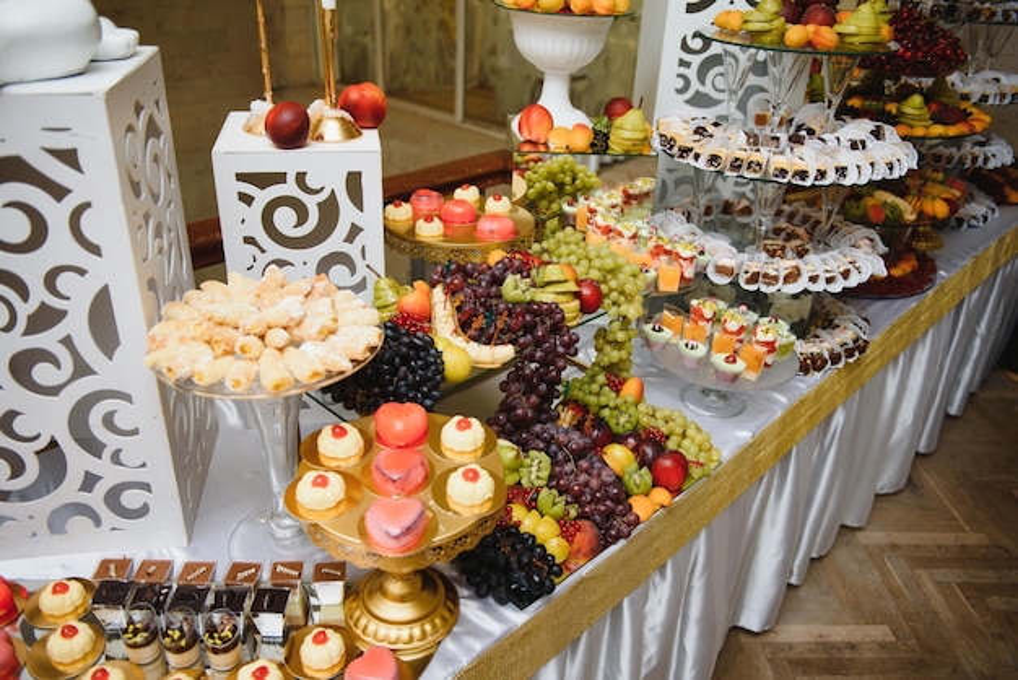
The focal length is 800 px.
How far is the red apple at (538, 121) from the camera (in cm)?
185.4
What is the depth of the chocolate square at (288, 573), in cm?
108.4
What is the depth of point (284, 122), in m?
1.23
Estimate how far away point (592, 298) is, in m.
1.44
